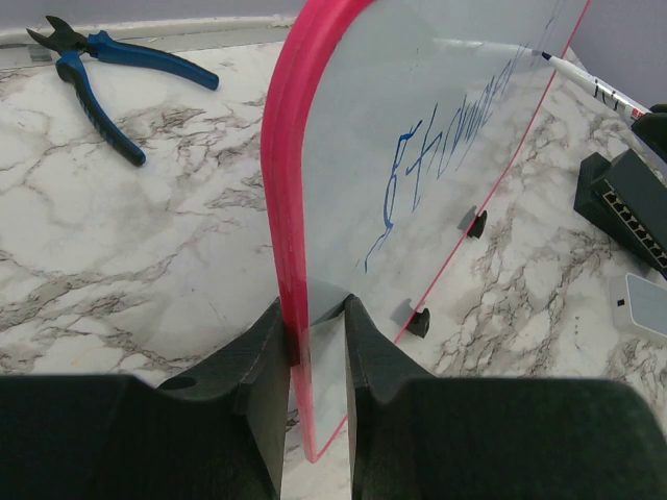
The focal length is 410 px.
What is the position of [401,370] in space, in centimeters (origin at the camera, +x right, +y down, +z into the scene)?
(1.3, 2.4, 8.3)

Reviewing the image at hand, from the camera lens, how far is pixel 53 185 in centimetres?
30.8

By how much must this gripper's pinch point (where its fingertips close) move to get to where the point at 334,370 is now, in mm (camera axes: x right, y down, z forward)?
(5, 33, 34)

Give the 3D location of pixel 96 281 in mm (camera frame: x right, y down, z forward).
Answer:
(-175, 19, 295)

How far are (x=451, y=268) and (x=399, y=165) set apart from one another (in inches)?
12.44

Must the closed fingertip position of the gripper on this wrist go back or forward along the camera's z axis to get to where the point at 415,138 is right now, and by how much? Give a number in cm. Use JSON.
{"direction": "back", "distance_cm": 2.1}

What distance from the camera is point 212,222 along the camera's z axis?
34.5 cm

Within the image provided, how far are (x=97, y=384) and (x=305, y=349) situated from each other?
10.6 cm

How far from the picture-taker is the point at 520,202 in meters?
0.505

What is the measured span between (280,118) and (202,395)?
47 mm

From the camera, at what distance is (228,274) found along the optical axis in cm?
33.5

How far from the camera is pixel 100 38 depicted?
0.349 metres

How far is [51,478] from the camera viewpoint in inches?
1.14

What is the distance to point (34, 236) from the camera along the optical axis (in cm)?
29.1

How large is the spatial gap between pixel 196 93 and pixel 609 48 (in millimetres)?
697

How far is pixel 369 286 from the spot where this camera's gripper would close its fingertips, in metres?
0.030

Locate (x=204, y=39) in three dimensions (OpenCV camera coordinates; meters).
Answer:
(-0.137, -0.224, 0.420)

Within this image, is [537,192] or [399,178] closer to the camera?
[399,178]

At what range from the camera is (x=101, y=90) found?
35.1 cm

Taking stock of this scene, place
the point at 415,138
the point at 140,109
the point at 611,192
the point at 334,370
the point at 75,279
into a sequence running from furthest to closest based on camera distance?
the point at 611,192
the point at 140,109
the point at 75,279
the point at 334,370
the point at 415,138

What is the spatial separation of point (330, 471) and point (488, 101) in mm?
275

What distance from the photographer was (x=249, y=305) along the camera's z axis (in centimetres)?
33.2

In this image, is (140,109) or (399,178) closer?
(399,178)

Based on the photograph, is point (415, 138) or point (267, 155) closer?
point (267, 155)

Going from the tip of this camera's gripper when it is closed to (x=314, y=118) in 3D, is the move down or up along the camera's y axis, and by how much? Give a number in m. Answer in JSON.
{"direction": "up", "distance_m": 0.045}

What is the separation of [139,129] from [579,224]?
1.738 feet

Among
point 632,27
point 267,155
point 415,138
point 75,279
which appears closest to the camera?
point 267,155
